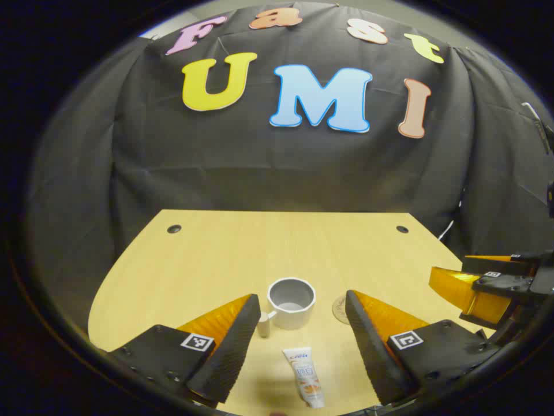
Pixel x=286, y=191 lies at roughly 789 mm from the camera.
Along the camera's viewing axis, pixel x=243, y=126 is 679 mm out.
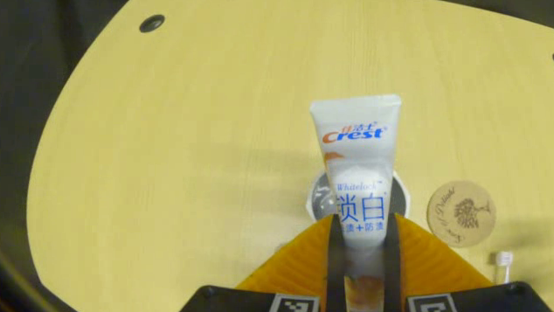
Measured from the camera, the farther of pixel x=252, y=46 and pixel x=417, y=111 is pixel x=252, y=46.
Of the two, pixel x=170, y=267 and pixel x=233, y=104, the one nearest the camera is pixel x=170, y=267.
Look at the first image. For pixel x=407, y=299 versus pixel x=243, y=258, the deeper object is pixel x=243, y=258.
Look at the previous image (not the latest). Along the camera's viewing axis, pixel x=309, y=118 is 626 mm out.
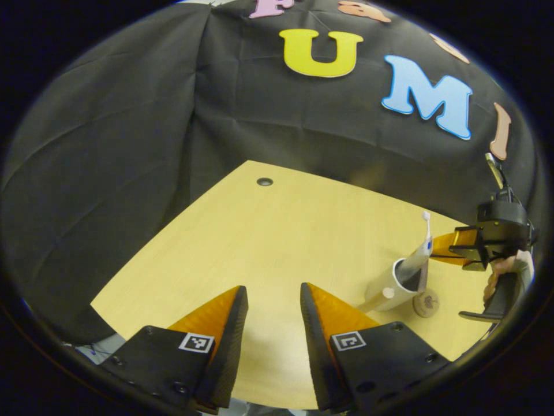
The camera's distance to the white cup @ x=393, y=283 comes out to 250 mm.
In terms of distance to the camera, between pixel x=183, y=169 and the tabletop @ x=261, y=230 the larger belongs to pixel x=183, y=169.
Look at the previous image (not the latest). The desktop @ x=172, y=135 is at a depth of 354 mm.
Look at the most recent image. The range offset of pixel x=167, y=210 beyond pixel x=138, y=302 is 595 mm.
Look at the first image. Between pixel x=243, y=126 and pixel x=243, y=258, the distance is 573 mm.
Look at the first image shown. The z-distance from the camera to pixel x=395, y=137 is 523 mm.
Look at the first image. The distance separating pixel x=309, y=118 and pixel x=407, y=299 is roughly 741 mm.
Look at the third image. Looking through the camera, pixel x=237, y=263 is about 366 mm away.
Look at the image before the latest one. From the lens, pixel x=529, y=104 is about 286 mm away.
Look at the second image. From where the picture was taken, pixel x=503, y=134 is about 273 mm away.
